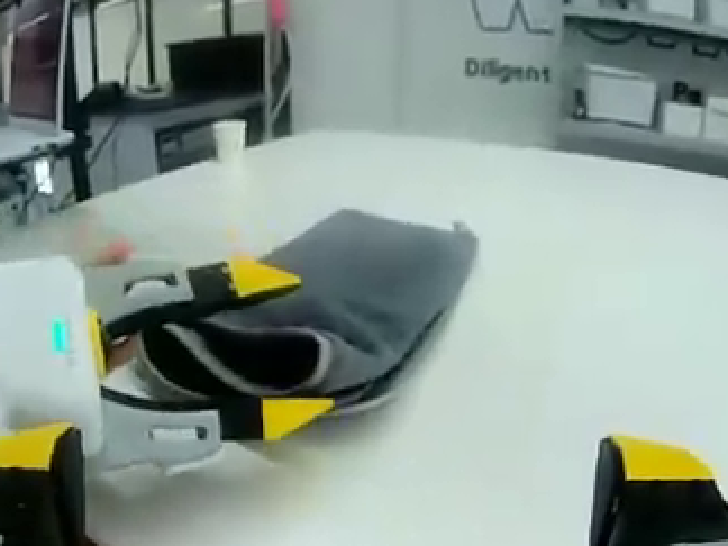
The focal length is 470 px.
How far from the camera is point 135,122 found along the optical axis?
2.11 metres

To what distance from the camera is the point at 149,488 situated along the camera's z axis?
22.9 centimetres

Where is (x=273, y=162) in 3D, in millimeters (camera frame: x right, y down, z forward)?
(-190, -230, 968)

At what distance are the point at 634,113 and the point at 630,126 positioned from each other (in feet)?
0.35

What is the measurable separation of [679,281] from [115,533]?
1.855 ft

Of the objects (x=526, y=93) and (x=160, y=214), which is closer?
(x=160, y=214)

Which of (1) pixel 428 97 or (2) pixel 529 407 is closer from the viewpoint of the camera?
(2) pixel 529 407

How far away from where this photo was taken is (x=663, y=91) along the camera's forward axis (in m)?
2.21

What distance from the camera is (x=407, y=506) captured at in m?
0.23

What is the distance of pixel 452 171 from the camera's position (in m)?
0.91

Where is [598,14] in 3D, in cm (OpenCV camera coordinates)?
(108.2, -111.3, 171.2)

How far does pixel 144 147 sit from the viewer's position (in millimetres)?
2156

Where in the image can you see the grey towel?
(322, 297)

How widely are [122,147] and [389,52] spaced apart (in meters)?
1.66

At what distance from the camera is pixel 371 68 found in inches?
107.97

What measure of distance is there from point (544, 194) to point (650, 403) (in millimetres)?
539

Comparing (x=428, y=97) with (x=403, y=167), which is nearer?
(x=403, y=167)

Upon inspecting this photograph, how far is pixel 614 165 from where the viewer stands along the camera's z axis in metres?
1.02
